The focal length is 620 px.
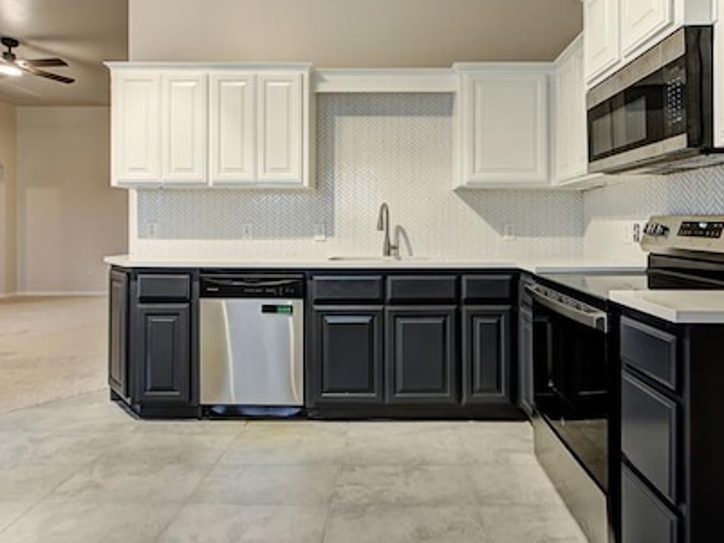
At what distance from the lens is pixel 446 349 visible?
137 inches

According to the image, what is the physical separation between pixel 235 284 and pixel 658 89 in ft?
7.89

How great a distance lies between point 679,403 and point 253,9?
3759mm

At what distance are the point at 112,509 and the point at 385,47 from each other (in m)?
3.20

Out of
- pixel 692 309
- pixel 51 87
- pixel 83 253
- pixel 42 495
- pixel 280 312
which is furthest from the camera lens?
pixel 83 253

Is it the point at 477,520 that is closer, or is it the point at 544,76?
the point at 477,520

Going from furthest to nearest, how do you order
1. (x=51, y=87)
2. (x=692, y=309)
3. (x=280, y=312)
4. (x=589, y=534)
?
(x=51, y=87), (x=280, y=312), (x=589, y=534), (x=692, y=309)

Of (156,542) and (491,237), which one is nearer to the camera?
(156,542)

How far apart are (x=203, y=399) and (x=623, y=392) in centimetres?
246

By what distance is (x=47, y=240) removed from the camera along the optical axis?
9.44 metres

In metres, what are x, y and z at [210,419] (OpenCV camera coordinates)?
(-0.87, 0.85, 3.66)

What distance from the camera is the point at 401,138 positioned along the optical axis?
4.13m

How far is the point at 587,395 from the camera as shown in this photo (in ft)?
7.21

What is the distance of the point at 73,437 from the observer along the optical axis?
11.2 feet

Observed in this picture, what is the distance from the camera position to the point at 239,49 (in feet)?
13.9

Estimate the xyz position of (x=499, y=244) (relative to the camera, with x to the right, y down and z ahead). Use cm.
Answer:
(94, -19, 417)

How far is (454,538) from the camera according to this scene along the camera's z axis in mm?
2282

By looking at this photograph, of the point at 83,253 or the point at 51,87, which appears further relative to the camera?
the point at 83,253

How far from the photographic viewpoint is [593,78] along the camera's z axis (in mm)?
2766

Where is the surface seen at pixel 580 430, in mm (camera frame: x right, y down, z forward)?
(807, 581, 2283)

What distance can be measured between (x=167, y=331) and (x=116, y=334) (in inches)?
17.9

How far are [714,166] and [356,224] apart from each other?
2308 mm

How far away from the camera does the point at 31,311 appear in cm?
787
